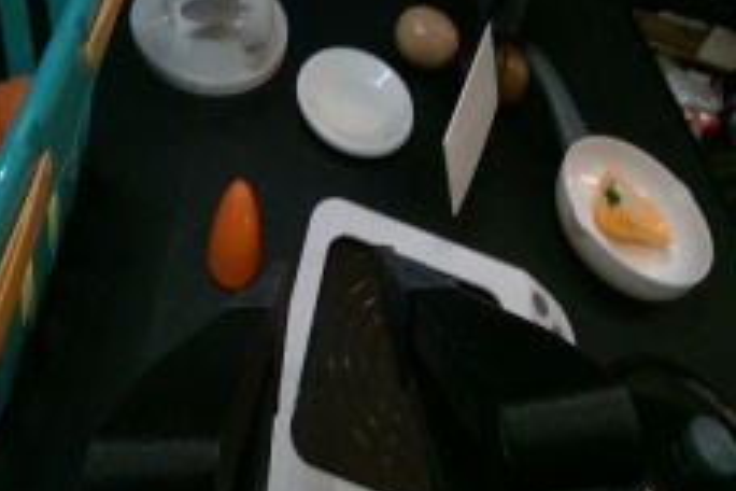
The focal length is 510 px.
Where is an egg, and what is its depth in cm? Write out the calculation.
Position in the image: (427, 37)
Opposite edges: (395, 38), (456, 38)
Size in the image = 456 − 395 = 61 px
Actual size ≈ 5.4 cm
Distance from the camera = focal length × actual size ÷ size in the image = 510 × 5.4 ÷ 61 = 45.1 cm
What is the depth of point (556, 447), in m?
0.072
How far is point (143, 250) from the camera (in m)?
0.309
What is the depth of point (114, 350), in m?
0.273
